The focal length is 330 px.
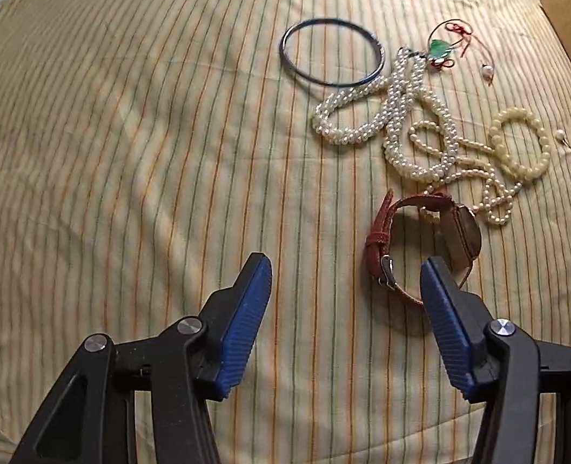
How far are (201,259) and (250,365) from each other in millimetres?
56

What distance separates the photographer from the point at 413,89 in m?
0.178

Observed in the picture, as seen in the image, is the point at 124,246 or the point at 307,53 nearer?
the point at 124,246

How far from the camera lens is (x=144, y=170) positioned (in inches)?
6.63

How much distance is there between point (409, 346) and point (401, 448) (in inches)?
2.32

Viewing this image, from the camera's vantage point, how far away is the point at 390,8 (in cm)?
21.0

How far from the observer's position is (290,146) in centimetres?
17.6

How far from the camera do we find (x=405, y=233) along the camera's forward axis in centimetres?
17.0

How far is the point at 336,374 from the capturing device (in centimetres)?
15.1

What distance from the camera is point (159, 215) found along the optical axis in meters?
0.163

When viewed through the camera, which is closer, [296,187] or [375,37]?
[296,187]

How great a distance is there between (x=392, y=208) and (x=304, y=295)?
2.36 inches

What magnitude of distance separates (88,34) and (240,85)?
0.456 feet

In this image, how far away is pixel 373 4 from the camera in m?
0.210

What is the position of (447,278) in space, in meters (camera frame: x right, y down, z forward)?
(0.050, 0.016, 0.095)

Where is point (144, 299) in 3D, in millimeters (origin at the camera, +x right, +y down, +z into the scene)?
(-71, 35, 154)

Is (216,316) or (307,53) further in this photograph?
(307,53)

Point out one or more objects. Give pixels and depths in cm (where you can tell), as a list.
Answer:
- watch [455,239]: 15.6 cm
- pearl strands [396,107]
